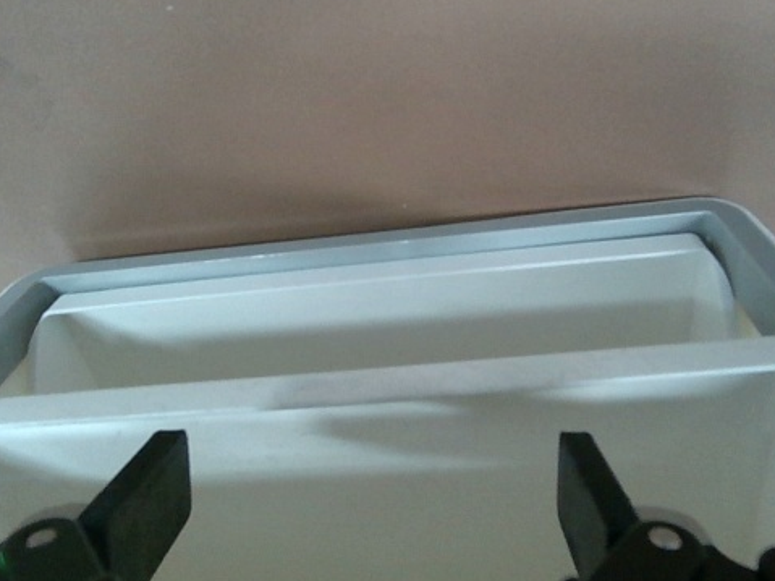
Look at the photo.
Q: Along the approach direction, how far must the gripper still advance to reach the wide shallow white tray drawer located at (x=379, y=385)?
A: 8 mm.
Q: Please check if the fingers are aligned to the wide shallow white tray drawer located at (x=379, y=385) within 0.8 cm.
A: No.
